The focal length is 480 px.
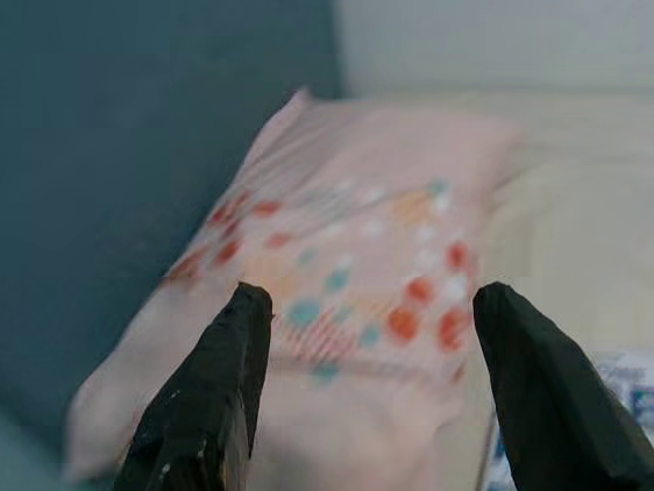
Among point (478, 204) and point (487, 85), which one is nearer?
point (478, 204)

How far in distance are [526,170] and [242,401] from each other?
793 millimetres

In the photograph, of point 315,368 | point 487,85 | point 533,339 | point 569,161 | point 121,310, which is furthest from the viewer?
point 487,85

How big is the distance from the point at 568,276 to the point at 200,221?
460 millimetres

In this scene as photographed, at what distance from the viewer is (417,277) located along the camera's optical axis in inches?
17.63

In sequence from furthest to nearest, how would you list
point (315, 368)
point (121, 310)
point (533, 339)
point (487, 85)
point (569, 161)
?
point (487, 85) > point (569, 161) > point (121, 310) > point (315, 368) > point (533, 339)

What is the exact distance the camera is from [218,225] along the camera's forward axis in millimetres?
531

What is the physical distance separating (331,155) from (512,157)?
0.376m

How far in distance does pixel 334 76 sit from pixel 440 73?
21.4cm

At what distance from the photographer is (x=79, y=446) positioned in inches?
16.80

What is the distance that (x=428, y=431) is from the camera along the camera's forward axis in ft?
1.163

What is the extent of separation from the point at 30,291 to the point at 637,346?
1.915 ft

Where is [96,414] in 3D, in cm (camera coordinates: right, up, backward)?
(-20.8, -15.2, -42.0)

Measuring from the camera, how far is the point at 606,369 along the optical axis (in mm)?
453

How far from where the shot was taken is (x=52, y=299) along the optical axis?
423mm

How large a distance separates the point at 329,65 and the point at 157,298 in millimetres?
657

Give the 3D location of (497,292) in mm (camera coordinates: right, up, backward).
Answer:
(35, -10, -99)

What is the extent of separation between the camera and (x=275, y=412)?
1.193 feet

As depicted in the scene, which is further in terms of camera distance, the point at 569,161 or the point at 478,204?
the point at 569,161

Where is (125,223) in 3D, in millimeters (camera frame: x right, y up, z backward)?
(-211, 22, -495)

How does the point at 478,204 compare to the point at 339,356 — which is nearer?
the point at 339,356

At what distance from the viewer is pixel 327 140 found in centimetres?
62.4

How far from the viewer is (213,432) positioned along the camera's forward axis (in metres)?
0.065
